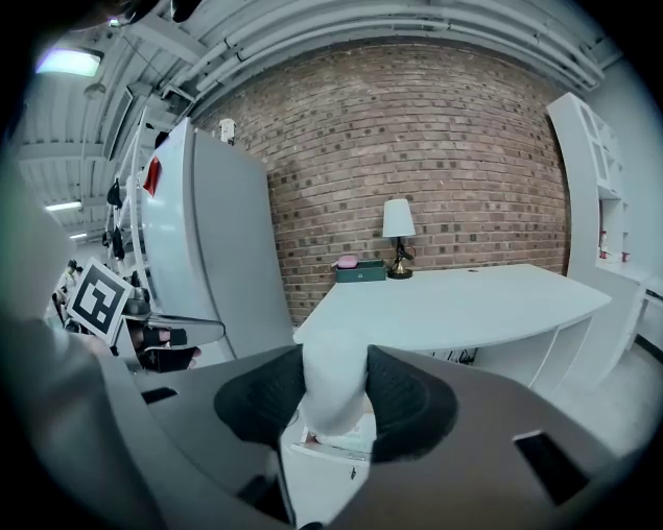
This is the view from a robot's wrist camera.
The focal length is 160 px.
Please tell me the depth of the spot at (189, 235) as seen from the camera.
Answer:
45 cm.
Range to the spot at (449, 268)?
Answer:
83 cm.
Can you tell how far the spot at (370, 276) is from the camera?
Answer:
80 cm.
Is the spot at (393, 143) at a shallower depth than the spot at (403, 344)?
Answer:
No.
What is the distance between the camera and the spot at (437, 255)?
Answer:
84 cm.
